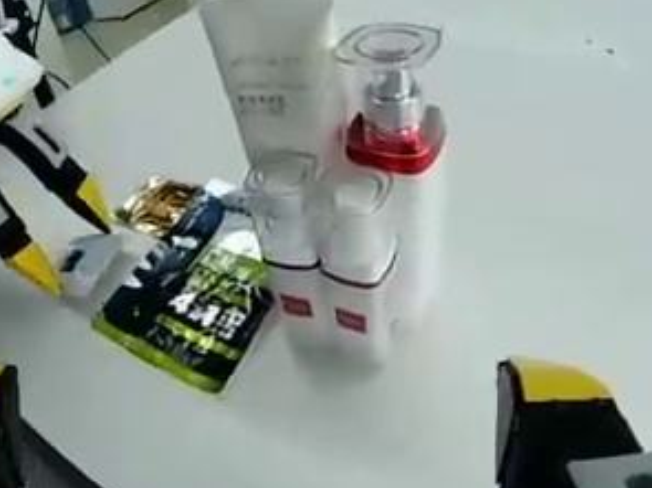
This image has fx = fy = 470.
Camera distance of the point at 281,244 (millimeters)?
196 millimeters.
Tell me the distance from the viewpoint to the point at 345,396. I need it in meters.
0.241 meters.
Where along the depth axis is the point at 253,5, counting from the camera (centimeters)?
16.0 centimeters.
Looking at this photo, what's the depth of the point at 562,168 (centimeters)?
33.7 centimeters.
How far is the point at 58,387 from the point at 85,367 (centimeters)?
2.3 centimeters.
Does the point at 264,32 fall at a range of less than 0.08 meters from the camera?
No.
